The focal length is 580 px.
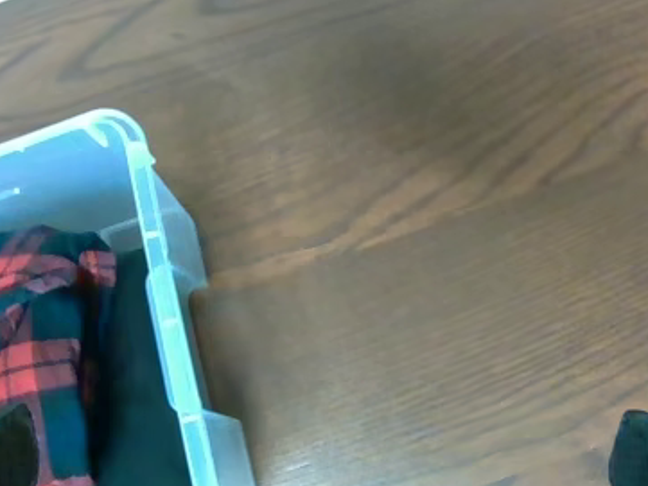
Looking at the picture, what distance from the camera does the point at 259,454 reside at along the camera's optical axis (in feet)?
1.347

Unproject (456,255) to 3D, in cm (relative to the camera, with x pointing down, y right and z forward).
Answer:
(0.9, 9.7, 42.7)

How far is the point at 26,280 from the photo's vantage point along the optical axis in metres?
0.378

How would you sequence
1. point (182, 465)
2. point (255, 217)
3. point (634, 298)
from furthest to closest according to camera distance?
1. point (255, 217)
2. point (634, 298)
3. point (182, 465)

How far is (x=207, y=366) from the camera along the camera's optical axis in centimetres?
43.2

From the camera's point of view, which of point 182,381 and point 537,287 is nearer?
point 182,381

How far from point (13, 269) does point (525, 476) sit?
1.194ft

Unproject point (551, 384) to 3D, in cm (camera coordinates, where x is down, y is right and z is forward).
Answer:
(9.6, 15.4, 39.3)

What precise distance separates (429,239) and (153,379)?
216 mm

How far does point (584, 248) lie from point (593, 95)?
12.2 cm

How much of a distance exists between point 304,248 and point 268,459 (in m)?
0.155

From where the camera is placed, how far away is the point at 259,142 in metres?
0.475

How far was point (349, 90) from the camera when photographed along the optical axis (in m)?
0.475

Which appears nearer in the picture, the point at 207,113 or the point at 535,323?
the point at 535,323

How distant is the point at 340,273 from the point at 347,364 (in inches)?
2.65

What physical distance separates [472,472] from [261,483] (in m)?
0.145

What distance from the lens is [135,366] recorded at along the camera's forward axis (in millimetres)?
376

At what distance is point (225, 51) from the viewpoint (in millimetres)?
503

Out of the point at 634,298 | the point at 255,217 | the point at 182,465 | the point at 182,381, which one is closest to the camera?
the point at 182,381

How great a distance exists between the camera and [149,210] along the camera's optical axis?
324 mm

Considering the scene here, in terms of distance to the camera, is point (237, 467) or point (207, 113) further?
point (207, 113)

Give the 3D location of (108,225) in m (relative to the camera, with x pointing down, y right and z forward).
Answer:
(-0.014, -0.169, 0.457)

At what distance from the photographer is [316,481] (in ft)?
1.313
